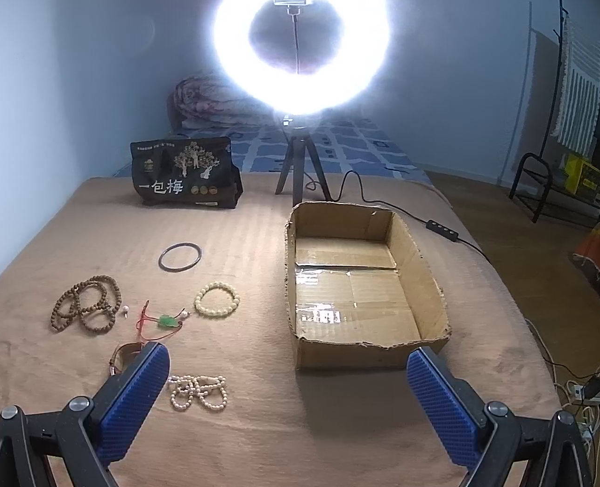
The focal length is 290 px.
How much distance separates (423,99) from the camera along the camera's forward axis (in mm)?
1574

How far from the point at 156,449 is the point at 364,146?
3.629 feet

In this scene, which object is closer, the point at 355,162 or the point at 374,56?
the point at 374,56

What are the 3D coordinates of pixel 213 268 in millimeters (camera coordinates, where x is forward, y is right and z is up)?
(415, -129, -37)

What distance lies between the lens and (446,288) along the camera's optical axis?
1.322 feet

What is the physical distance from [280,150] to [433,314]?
78.7cm

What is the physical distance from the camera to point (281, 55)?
41.9 centimetres

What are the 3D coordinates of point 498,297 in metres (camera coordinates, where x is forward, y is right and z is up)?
(0.392, 0.335, -0.084)

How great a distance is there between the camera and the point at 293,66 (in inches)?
16.72

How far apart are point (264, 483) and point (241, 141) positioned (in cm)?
102.4

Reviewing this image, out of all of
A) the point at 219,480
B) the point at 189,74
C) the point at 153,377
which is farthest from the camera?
the point at 189,74

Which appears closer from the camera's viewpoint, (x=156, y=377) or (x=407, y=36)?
(x=156, y=377)

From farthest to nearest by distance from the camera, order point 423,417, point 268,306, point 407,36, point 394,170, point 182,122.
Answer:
point 407,36 → point 182,122 → point 394,170 → point 268,306 → point 423,417

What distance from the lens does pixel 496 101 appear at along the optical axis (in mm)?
1493

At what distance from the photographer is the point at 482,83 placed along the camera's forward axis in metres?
1.440

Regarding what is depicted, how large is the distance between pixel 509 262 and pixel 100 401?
55.76 inches

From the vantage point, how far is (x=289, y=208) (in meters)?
0.579

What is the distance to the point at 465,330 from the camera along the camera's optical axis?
1.100 feet

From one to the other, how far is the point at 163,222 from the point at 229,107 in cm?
85.7

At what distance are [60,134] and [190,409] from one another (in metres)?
0.743

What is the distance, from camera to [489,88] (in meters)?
1.448

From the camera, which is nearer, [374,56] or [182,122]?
[374,56]

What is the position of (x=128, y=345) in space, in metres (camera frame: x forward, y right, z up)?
(0.274, -0.198, -0.116)
